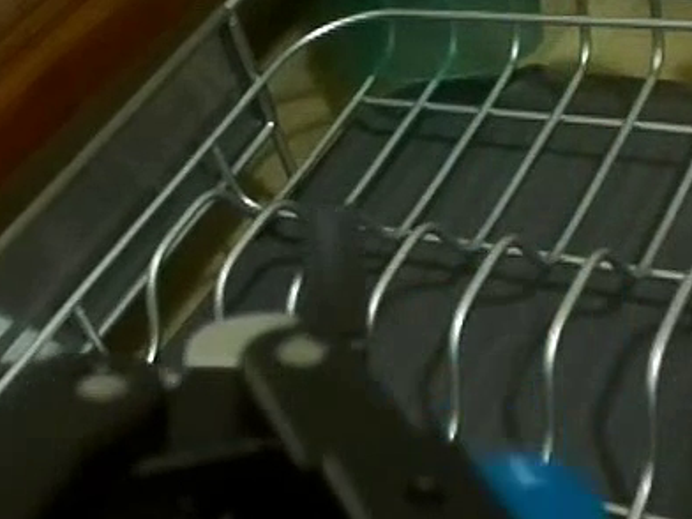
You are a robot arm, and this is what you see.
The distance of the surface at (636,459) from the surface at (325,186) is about 190mm.
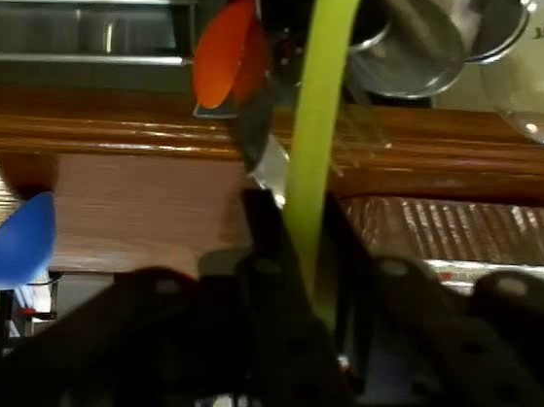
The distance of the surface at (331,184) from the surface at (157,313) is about 381mm.
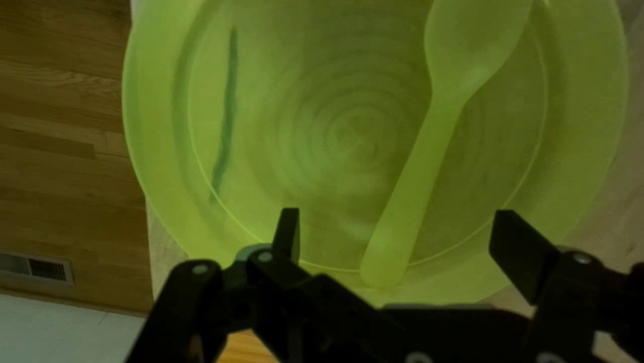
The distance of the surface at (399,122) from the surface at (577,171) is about 74mm.
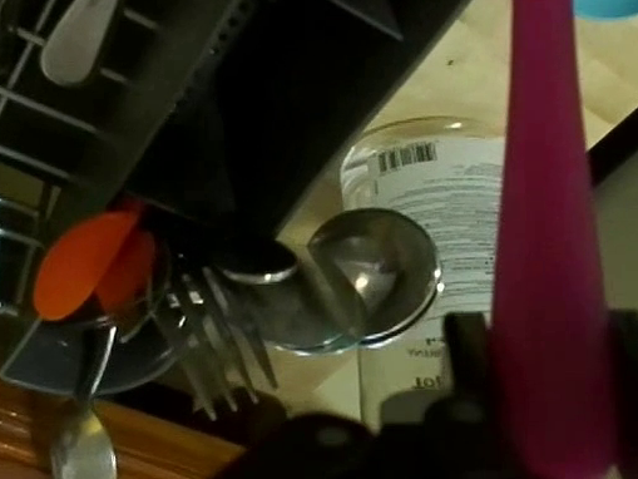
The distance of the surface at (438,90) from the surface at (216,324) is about 236mm.
